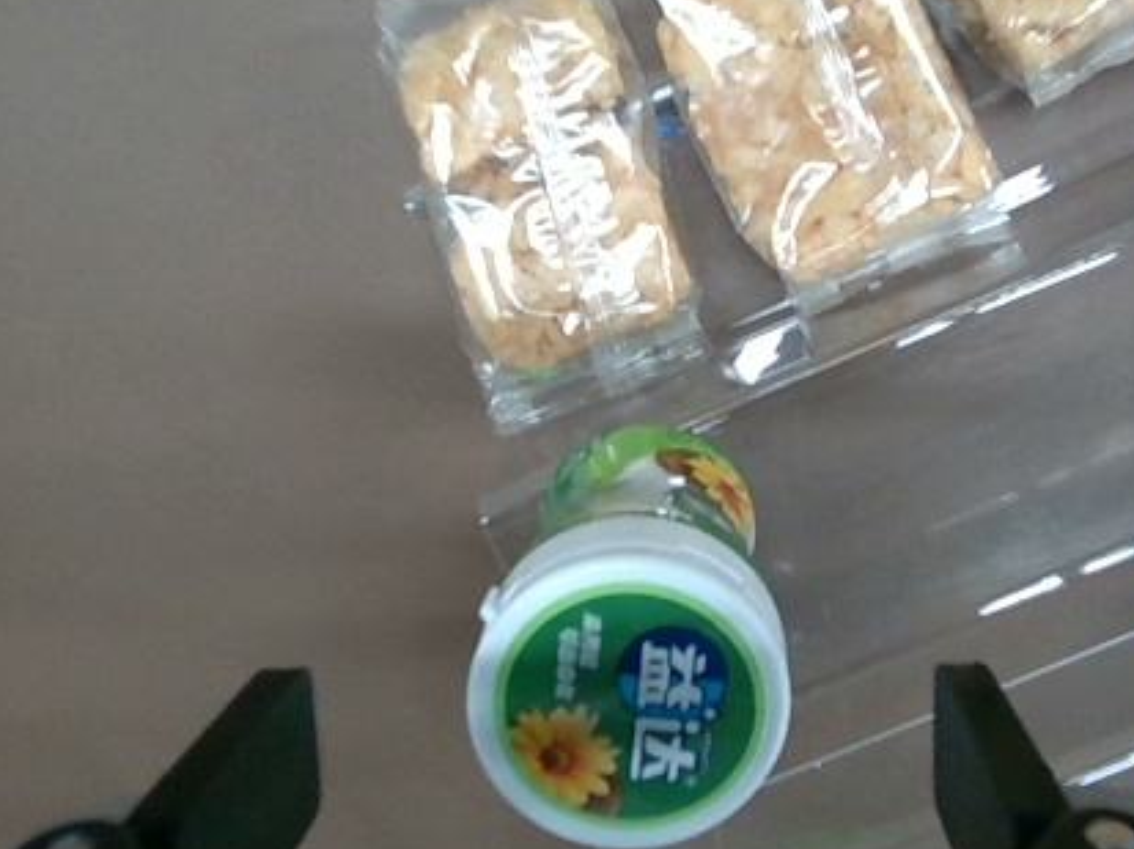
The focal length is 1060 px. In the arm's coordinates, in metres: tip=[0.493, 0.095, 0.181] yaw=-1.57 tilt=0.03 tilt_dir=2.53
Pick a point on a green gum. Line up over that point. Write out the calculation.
Green gum: at (627, 677)
Spot straight below the gripper: (644, 623)
Offset right in the picture ≈ -0.003 m
Offset up in the picture ≈ -0.009 m
Picture right, in the arm's axes = (cos(yaw), sin(yaw)) = (cos(-1.57), sin(-1.57)) = (0.001, -1.000)
Picture up, in the arm's axes = (-sin(yaw), cos(yaw)) = (1.000, 0.001)
Move = offset right × picture right + offset up × picture up = -0.003 × (0.001, -1.000) + (-0.009) × (1.000, 0.001) = (-0.009, 0.003) m
Target = tip + move = (0.493, 0.095) + (-0.009, 0.003) = (0.484, 0.098) m
Length of the move = √((-0.009)² + 0.003²) = 0.009 m
Already lined up (within 0.02 m)? 0.009 < 0.02, so yes
